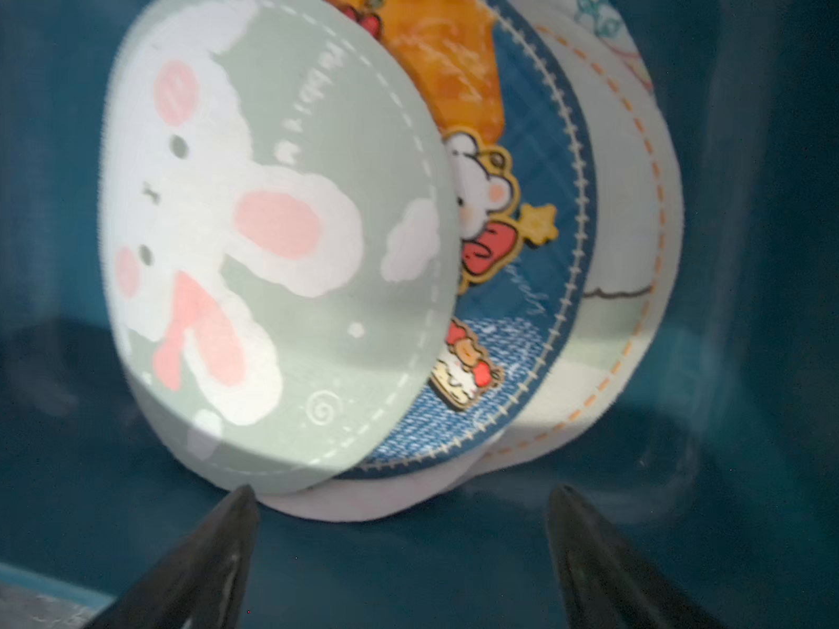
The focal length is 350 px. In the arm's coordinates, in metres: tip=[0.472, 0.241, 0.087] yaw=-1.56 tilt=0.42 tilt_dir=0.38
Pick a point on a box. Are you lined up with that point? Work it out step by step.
Box: at (2, 274)
Spot straight below the gripper: (416, 440)
Gap right in the picture ≈ -0.205 m
Gap up in the picture ≈ 0.059 m
Picture right, in the arm's axes = (cos(yaw), sin(yaw)) = (cos(-1.56), sin(-1.56)) = (0.011, -1.000)
Picture up, in the arm's axes = (-sin(yaw), cos(yaw)) = (1.000, 0.011)
Move = gap right × picture right + gap up × picture up = -0.205 × (0.011, -1.000) + 0.059 × (1.000, 0.011) = (0.057, 0.206) m
Goal = tip + move = (0.472, 0.241) + (0.057, 0.206) = (0.529, 0.447) m
Length of the move = √(0.057² + 0.206²) = 0.214 m
Lined up (within 0.02 m)? 0.214 ≥ 0.02, so no
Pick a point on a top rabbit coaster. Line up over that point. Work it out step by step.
Top rabbit coaster: at (276, 245)
Spot straight below the gripper: (416, 440)
Gap right in the picture ≈ -0.051 m
Gap up in the picture ≈ 0.070 m
Picture right, in the arm's axes = (cos(yaw), sin(yaw)) = (cos(-1.56), sin(-1.56)) = (0.011, -1.000)
Picture up, in the arm's axes = (-sin(yaw), cos(yaw)) = (1.000, 0.011)
Move = gap right × picture right + gap up × picture up = -0.051 × (0.011, -1.000) + 0.070 × (1.000, 0.011) = (0.069, 0.052) m
Goal = tip + move = (0.472, 0.241) + (0.069, 0.052) = (0.541, 0.293) m
Length of the move = √(0.069² + 0.052²) = 0.086 m
Lined up to begin with (within 0.02 m)? 0.086 ≥ 0.02, so no
